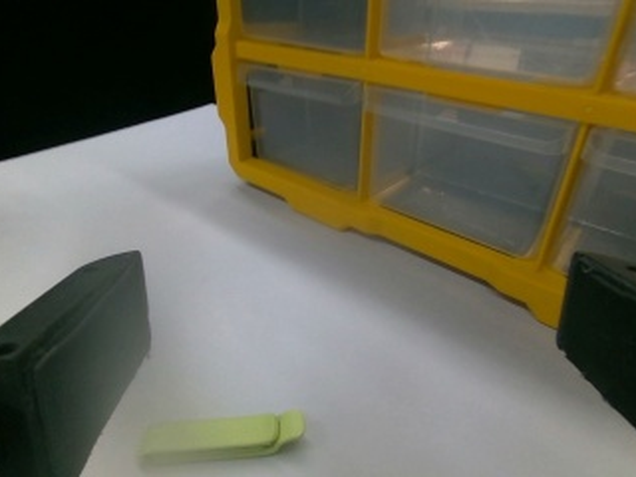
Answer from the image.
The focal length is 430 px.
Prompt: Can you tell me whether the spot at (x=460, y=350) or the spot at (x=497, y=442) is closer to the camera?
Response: The spot at (x=497, y=442).

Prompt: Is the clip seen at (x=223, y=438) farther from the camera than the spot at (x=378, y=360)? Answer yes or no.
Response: No.

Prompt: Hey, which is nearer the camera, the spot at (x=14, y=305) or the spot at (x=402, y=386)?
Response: The spot at (x=402, y=386).

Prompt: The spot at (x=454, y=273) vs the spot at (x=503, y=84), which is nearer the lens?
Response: The spot at (x=503, y=84).

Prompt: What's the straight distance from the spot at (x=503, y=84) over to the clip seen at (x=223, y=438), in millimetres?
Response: 203 millimeters.

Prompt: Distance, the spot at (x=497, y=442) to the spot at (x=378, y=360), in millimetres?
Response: 61 millimeters.

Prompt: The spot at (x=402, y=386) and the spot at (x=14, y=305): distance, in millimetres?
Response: 224 millimeters.

